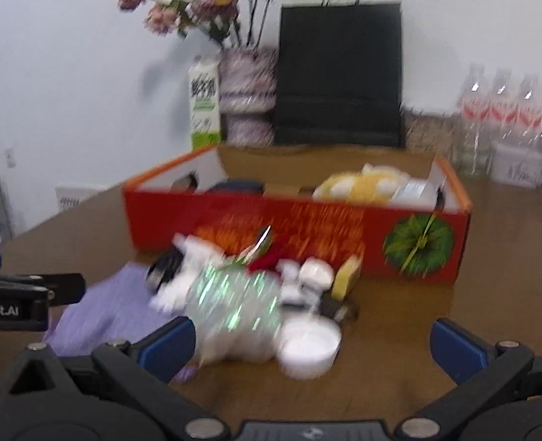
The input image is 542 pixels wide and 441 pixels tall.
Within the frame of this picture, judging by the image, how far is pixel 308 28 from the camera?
2.210 feet

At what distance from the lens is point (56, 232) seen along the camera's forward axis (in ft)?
1.48

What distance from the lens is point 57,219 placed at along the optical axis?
1.636 ft

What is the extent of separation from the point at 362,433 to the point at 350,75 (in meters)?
0.71

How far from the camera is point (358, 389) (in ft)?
0.66

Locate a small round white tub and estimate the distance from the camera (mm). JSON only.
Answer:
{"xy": [309, 346], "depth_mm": 217}

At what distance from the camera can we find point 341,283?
0.28 m

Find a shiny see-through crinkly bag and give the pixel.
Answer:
(234, 306)

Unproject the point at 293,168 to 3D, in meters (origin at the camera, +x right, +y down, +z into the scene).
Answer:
(0.032, -0.076, 0.537)

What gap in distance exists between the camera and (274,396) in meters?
0.20

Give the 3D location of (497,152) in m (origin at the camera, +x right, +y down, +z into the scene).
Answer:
(0.423, -0.133, 0.591)

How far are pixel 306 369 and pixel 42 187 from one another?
5.134 feet

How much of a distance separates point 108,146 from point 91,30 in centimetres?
40.8

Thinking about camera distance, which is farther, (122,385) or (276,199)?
(276,199)

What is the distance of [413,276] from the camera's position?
299 millimetres

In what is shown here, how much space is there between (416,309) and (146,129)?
98.3 cm

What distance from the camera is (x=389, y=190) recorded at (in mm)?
387

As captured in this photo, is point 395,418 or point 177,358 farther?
point 395,418

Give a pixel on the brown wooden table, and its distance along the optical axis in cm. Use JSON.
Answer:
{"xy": [511, 311], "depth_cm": 24.9}

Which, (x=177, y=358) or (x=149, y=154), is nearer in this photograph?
(x=177, y=358)
